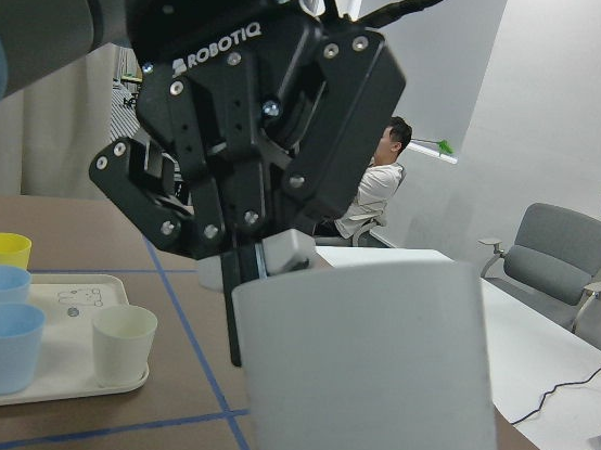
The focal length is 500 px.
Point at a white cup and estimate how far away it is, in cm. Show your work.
Pixel: (123, 326)
Opposite edges: (124, 305), (124, 385)
Apparent span = 385 - 305 = 80 px
Real span ≈ 9.9 cm
Distance from the camera = focal length × real span / apparent span = 500 × 9.9 / 80 = 61.9 cm
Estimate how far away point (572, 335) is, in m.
1.360
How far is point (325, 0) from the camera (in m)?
0.216
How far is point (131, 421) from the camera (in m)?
0.575
